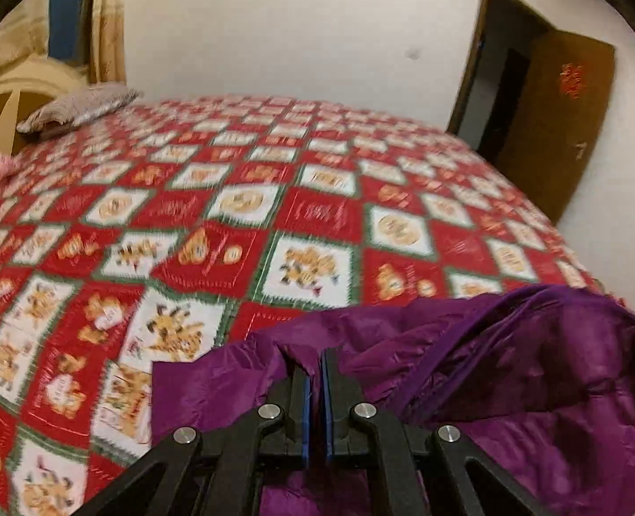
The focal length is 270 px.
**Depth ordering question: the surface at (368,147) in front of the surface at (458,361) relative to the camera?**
no

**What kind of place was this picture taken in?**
It was taken in a bedroom with pale walls and an open wooden door.

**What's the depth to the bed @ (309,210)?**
31.9 cm from the camera.

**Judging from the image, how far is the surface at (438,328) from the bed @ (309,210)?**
Straight line: 21.8 cm.

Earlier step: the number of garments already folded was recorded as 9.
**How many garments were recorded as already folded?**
The earlier step recorded 9 garments as already folded.

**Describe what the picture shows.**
A black gripper holds a shiny purple quilted garment at the edge of a bed covered with a red and white teddy bear patterned sheet, with an open brown door in the background.

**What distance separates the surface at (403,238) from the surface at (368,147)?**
~36.3 cm

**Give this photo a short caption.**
Gripper holding purple garment over bed

